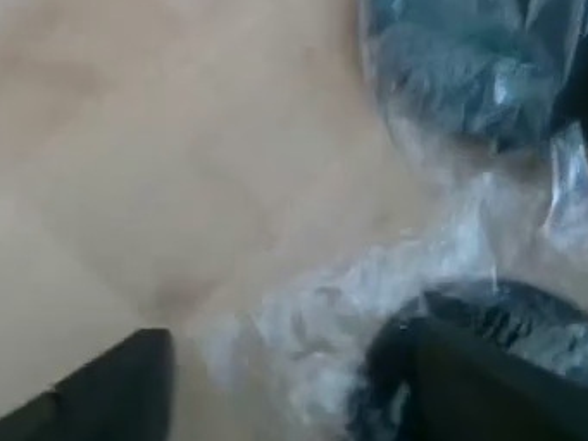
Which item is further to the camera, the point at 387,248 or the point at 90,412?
the point at 387,248

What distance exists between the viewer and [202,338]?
4.08 inches

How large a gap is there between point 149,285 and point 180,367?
17mm

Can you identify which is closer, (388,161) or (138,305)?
(138,305)

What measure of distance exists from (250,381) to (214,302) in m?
0.016

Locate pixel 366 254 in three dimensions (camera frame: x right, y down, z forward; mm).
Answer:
(15, 7, 118)

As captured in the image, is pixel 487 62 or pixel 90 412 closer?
pixel 90 412

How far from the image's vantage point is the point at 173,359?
0.102m

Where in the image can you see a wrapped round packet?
(507, 347)

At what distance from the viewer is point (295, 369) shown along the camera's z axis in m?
0.105

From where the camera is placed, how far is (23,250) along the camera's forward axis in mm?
101

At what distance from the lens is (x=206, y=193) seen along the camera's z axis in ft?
0.377

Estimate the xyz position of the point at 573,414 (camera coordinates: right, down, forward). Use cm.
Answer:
(3.4, 2.4, 7.0)

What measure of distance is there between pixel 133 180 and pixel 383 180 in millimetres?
53

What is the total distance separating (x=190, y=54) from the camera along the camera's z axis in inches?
4.87

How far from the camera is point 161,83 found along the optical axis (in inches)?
4.71

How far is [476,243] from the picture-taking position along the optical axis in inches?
4.88

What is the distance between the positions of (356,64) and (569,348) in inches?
3.05
